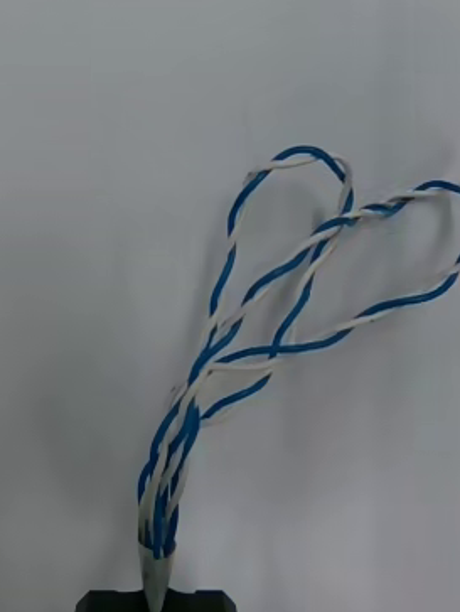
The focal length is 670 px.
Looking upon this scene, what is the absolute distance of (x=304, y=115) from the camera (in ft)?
0.359

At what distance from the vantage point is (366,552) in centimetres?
12.7

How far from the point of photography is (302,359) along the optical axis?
4.66 inches

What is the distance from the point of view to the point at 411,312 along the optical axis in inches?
4.64

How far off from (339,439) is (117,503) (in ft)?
0.138

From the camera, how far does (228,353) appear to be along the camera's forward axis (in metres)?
0.117

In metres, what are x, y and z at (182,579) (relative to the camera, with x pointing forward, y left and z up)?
(0.126, 0.009, -0.051)

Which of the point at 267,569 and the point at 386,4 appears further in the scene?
the point at 267,569

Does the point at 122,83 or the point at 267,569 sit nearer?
the point at 122,83

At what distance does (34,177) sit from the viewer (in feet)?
0.357

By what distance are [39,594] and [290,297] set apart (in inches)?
2.92

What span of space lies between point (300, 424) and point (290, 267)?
2.8cm

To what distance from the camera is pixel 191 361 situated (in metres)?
0.117

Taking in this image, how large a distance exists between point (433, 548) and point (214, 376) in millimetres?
52

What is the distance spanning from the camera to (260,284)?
11.5cm

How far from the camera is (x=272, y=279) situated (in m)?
0.115

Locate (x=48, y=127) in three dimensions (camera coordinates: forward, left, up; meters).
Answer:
(0.107, 0.030, 0.030)

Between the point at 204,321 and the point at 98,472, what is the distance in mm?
34

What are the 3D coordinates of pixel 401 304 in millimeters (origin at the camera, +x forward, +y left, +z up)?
(117, -29, 0)
